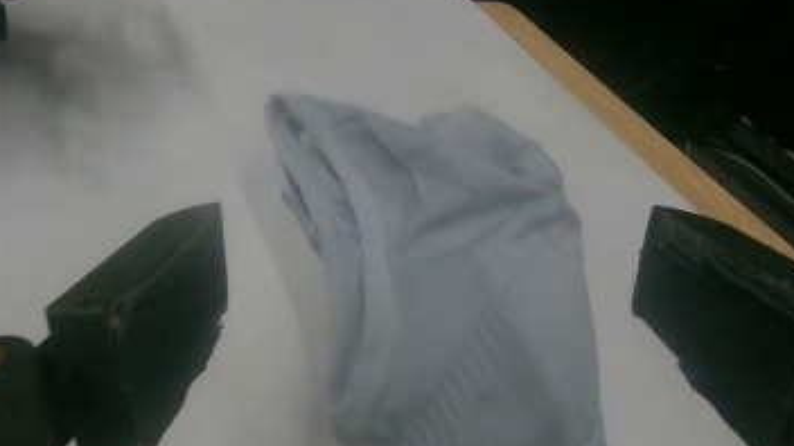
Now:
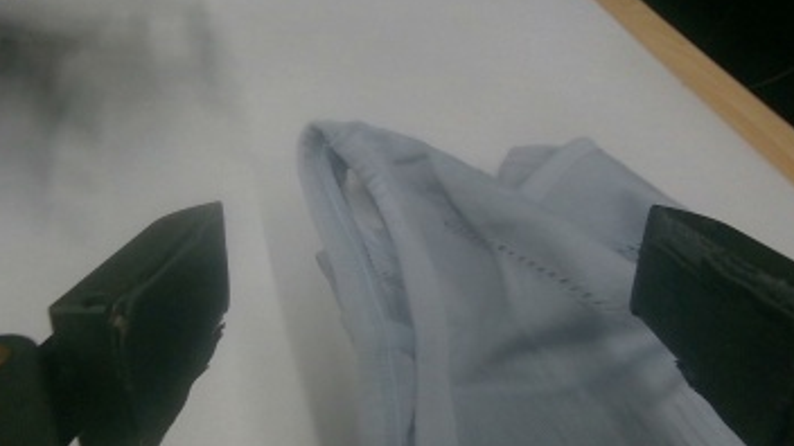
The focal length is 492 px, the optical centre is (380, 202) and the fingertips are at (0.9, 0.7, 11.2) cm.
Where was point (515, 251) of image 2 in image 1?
[423, 168]
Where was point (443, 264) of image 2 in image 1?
[376, 190]
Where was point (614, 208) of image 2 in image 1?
[490, 146]
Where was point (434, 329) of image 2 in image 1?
[372, 229]
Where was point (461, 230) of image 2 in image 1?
[386, 163]
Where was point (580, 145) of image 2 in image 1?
[468, 107]
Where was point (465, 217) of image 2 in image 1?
[389, 151]
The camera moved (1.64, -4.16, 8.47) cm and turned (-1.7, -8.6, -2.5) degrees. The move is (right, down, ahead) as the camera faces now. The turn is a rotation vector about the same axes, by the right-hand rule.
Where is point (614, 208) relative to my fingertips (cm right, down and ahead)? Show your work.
Same point in image 1: (490, 146)
Lens distortion: small
Corrected for the turn = (490, 146) rotated by (1.7, 8.6, 2.5) degrees = (574, 135)
Disparity in y = 135 − 208 = -73 px
Pixels from centre = 135 − 202 = -67 px
Depth = (focal length × move down − pixels from centre × move ahead) / disparity = (492 × (-4.16) − (-67) × 8.47) / (-73) = (-2046.72 − (-567.49)) / (-73) = -1479.23 / (-73) = 20.3 cm
Right of the camera = (x − centre x) × depth / focal length = (614 − 380) × 20.3 / 492 = 9.7 cm
Down from the camera = (y − centre y) × depth / focal length = (208 − 202) × 20.3 / 492 = 0.2 cm
From the fingertips = (right, down, depth) − fingertips = (9.7, 0.2, 20.3) − (0.9, 0.7, 11.2) = (8.8, -0.5, 9.1) cm
Between the fingers? no
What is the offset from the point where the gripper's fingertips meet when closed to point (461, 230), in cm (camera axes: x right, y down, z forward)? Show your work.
Same point in image 1: (386, 163)
Lens distortion: small
Corrected for the turn = (386, 163) rotated by (1.7, 8.6, 2.5) degrees = (463, 150)
Disparity in y = 150 − 230 = -80 px
Pixels from centre = 150 − 202 = -52 px
Depth = (focal length × move down − pixels from centre × move ahead) / disparity = (492 × (-4.16) − (-52) × 8.47) / (-80) = (-2046.72 − (-440.44)) / (-80) = -1606.28 / (-80) = 20.1 cm
Right of the camera = (x − centre x) × depth / focal length = (461 − 380) × 20.1 / 492 = 3.3 cm
Down from the camera = (y − centre y) × depth / focal length = (230 − 202) × 20.1 / 492 = 1.1 cm
From the fingertips = (right, down, depth) − fingertips = (3.3, 1.1, 20.1) − (0.9, 0.7, 11.2) = (2.4, 0.4, 8.9) cm
Between the fingers? no
